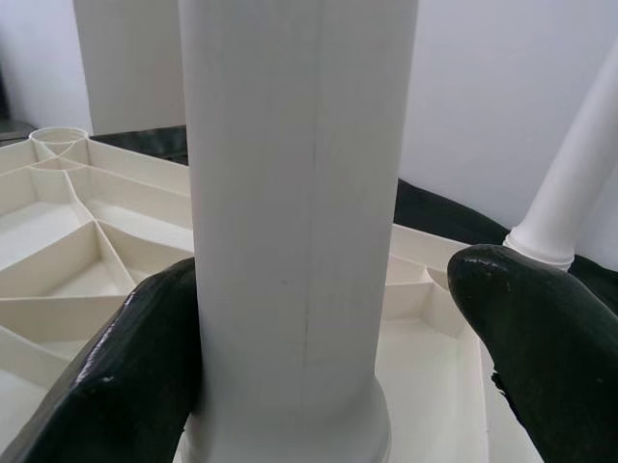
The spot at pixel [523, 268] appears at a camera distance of 8 centimeters.
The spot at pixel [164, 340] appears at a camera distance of 6 centimeters.
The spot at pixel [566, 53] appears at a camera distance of 34 centimeters.
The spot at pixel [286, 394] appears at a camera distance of 7 centimeters.
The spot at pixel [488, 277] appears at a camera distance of 8 centimeters.
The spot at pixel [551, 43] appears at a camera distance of 35 centimeters.
